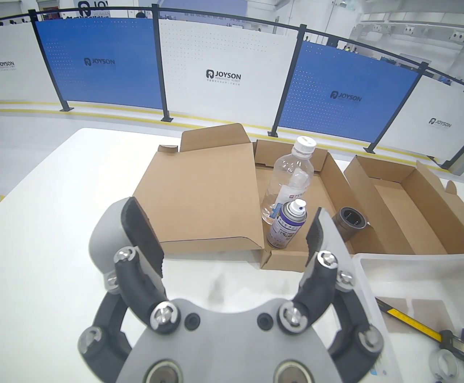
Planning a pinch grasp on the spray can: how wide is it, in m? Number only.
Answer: 0.041
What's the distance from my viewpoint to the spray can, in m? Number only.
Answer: 0.274
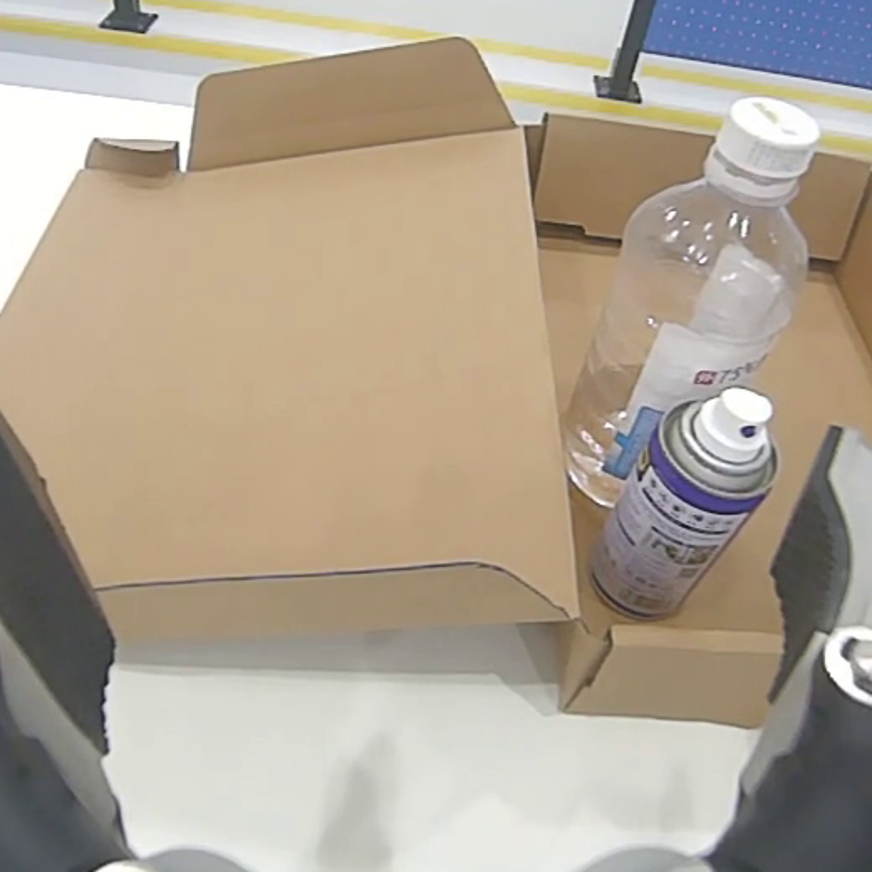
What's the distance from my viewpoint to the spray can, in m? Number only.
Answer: 0.275
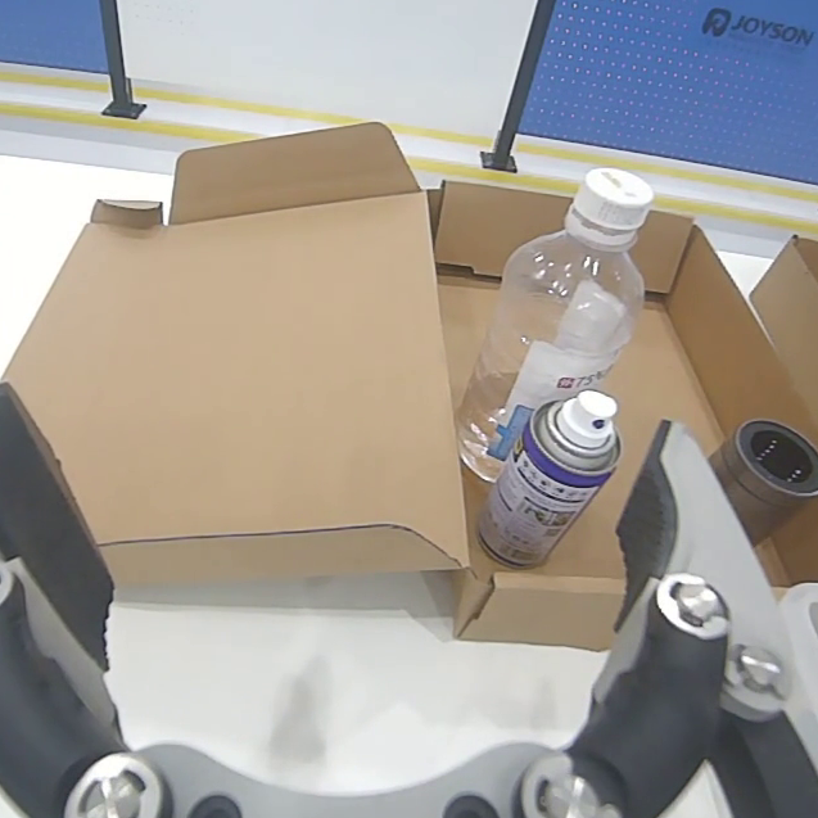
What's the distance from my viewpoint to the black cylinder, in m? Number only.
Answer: 0.324
